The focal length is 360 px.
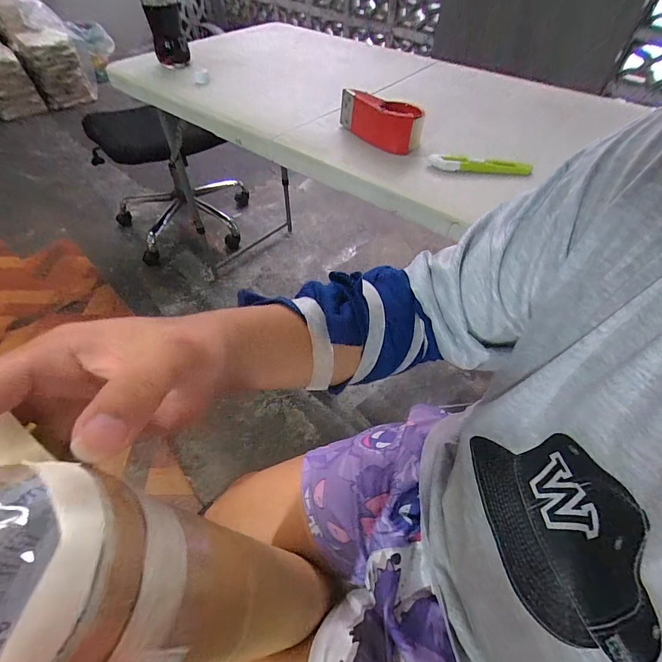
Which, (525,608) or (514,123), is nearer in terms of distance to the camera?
(525,608)

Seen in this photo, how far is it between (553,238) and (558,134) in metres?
0.857

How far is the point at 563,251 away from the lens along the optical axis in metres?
0.237

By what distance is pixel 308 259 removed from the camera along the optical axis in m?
1.745

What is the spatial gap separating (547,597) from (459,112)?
2.928 feet

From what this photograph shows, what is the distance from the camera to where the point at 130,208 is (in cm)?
193.9

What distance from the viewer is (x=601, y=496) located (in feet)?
0.780

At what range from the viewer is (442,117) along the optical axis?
802 millimetres

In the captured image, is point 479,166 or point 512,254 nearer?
point 512,254

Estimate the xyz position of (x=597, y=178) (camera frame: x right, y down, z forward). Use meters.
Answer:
(0.164, -0.094, 0.224)

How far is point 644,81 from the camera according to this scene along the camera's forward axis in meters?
1.986

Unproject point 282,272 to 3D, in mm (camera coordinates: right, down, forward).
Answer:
(-226, -275, 1705)

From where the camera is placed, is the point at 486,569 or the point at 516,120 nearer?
the point at 486,569

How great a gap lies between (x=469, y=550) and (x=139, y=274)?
1.747 metres

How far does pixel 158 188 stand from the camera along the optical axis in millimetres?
2467

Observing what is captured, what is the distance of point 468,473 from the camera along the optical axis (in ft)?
1.130

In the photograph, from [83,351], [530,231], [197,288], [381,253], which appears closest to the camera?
[83,351]

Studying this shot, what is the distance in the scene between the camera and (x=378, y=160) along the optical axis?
2.056 ft

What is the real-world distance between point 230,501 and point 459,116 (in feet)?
2.920

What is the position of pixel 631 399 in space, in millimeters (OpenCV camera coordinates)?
(170, 39, 205)

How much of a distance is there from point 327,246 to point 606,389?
64.43 inches

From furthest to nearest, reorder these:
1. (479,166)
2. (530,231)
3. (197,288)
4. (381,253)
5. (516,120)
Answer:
1. (381,253)
2. (197,288)
3. (516,120)
4. (479,166)
5. (530,231)

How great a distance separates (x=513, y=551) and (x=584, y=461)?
117mm
